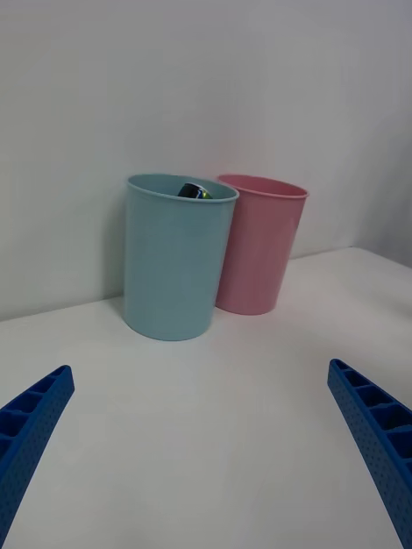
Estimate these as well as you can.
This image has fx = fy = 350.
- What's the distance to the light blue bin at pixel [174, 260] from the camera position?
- about 45.0 centimeters
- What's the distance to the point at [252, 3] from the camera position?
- about 55.5 centimeters
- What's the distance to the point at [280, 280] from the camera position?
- about 60.7 centimeters
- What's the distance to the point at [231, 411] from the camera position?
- about 38.9 centimeters
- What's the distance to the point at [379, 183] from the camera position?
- about 100.3 centimeters
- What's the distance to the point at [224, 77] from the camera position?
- about 57.6 centimeters
